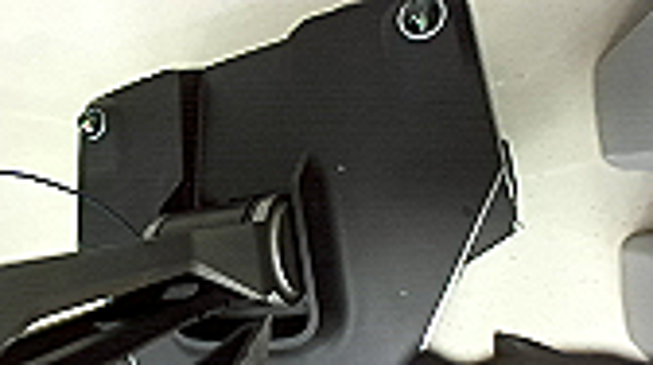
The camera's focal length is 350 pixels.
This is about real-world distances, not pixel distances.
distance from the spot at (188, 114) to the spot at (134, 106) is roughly 10.0 centimeters
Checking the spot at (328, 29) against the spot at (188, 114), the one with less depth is the spot at (328, 29).
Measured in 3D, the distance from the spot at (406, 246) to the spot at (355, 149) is 12.7 centimeters.
